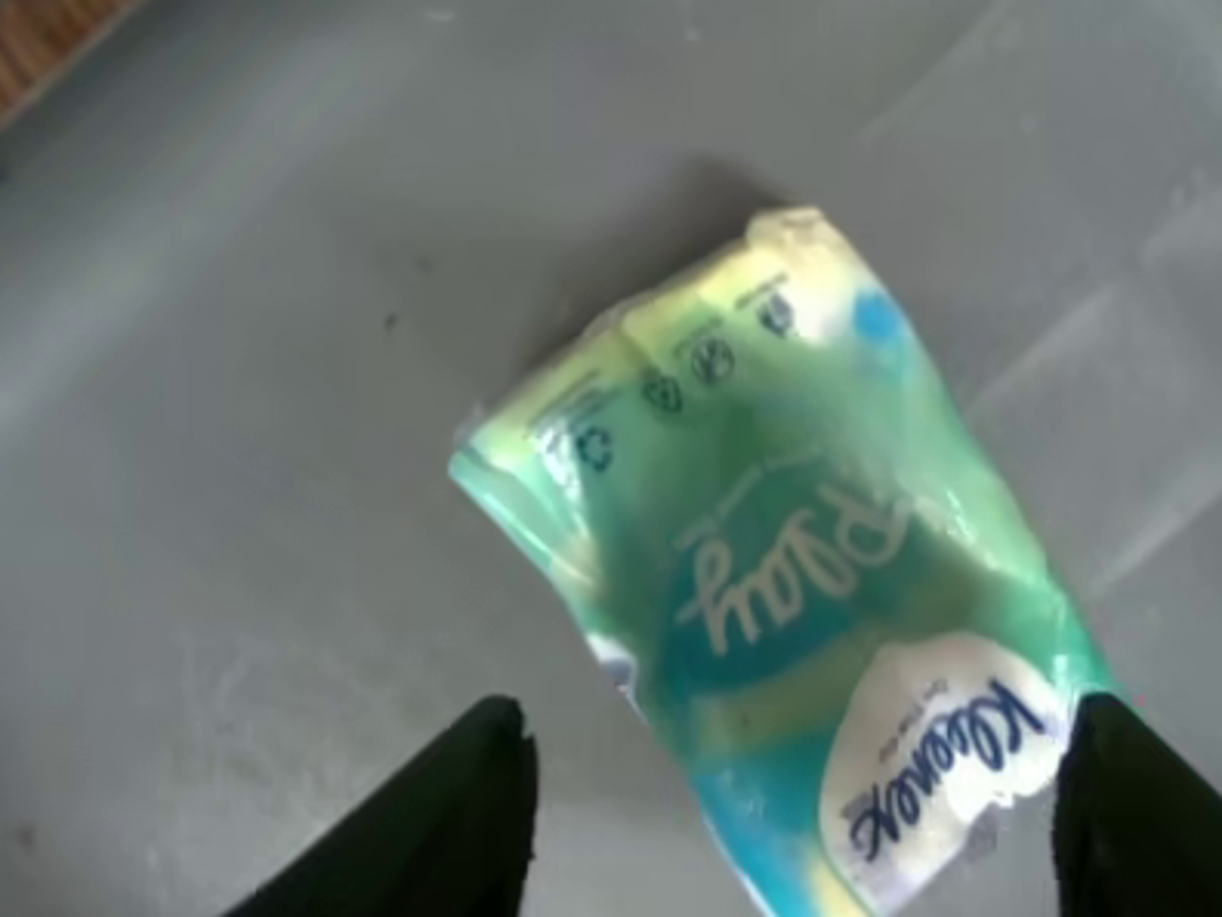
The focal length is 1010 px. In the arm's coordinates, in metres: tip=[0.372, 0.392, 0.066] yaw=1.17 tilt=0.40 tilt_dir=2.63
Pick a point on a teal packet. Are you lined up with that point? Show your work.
Teal packet: pixel (856, 686)
Going straight down, the gripper lands at: (742, 742)
Offset right in the picture ≈ 0.011 m
Offset up in the picture ≈ 0.006 m
Picture right, in the arm's axes = (cos(yaw), sin(yaw)) = (cos(1.17), sin(1.17)) = (0.390, 0.921)
Picture up, in the arm's axes = (-sin(yaw), cos(yaw)) = (-0.921, 0.390)
Move = offset right × picture right + offset up × picture up = 0.011 × (0.390, 0.921) + 0.006 × (-0.921, 0.390) = (-0.001, 0.012) m
New position = tip + move = (0.372, 0.392) + (-0.001, 0.012) = (0.371, 0.404) m
Distance to move = √((-0.001)² + 0.012²) = 0.012 m
Lined up (within 0.02 m)? 0.012 < 0.02, so yes
